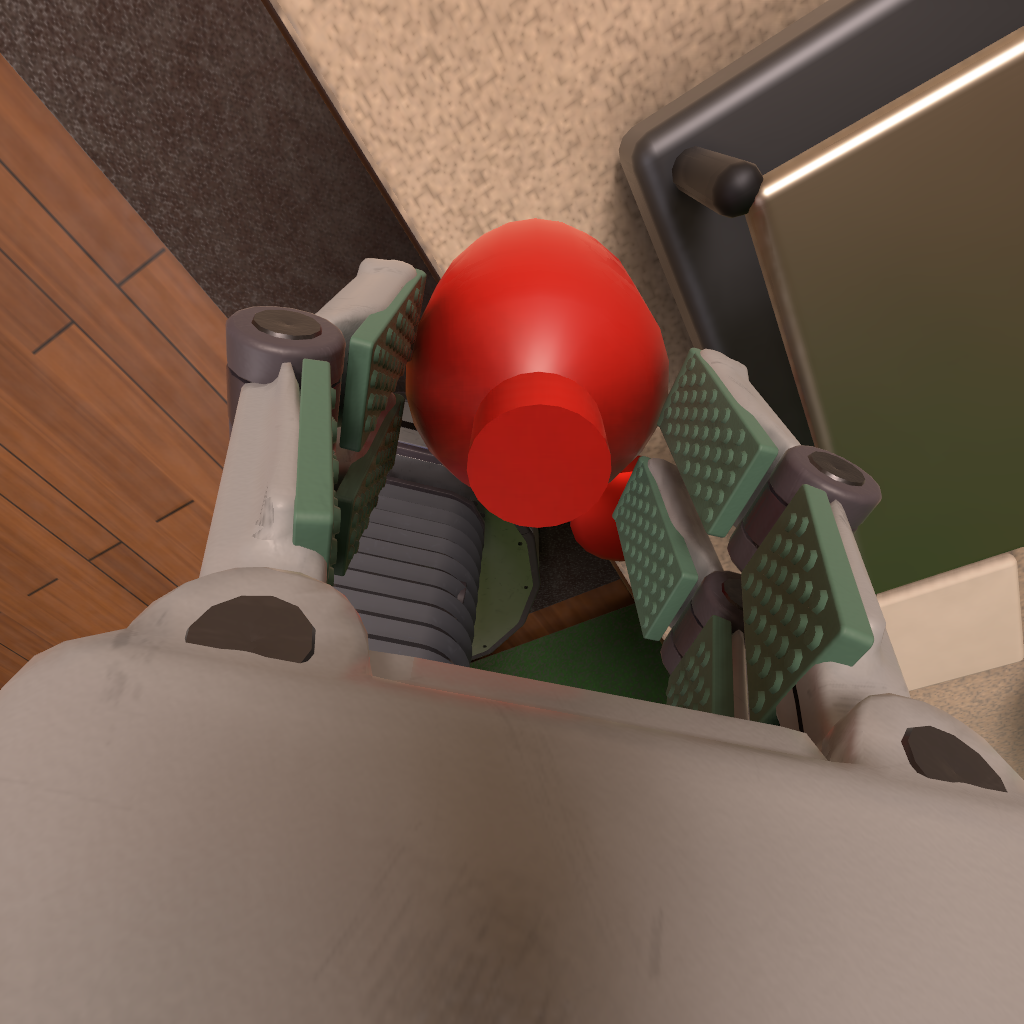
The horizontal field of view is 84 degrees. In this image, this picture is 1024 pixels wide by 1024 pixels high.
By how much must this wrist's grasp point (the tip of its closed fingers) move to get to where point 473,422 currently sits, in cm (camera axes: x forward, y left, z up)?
(-1.0, 1.3, 0.2)

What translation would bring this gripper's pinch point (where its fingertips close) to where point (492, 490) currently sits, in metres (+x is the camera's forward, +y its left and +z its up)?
(-0.015, 0.008, -0.012)

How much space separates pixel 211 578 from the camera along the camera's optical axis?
0.138ft

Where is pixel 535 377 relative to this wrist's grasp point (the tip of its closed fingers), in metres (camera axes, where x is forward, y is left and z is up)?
(-0.016, 0.000, 0.010)

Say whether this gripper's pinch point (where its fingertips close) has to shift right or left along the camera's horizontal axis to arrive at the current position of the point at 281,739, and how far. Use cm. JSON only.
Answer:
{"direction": "left", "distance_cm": 1.8}

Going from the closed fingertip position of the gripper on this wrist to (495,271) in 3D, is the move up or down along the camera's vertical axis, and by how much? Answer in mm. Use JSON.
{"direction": "up", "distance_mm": 34}

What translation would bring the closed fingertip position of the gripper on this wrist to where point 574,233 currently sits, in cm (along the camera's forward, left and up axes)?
(1.6, -1.1, 5.5)

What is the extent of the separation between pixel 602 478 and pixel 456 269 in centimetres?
6.6

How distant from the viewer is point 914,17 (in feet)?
0.658

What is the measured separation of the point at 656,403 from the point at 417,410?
0.056 m

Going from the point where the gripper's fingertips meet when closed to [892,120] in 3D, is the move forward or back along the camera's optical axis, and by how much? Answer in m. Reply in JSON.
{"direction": "forward", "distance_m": 0.034}

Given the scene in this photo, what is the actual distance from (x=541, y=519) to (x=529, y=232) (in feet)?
0.240

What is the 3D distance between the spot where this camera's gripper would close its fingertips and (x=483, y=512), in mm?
882

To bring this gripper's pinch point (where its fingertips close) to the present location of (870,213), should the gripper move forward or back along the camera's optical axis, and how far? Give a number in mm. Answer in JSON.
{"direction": "forward", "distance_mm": 47}

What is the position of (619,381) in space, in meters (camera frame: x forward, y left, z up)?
(0.119, -0.023, 0.027)

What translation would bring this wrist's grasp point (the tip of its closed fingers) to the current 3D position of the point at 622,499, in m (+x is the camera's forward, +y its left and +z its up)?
(0.025, -0.025, -0.013)

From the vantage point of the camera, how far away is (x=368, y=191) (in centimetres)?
93.1

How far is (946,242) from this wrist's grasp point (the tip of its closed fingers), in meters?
0.159

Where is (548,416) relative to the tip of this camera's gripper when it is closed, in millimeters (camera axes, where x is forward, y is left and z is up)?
(-25, -2, 1)

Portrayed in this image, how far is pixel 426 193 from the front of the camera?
29.0 centimetres
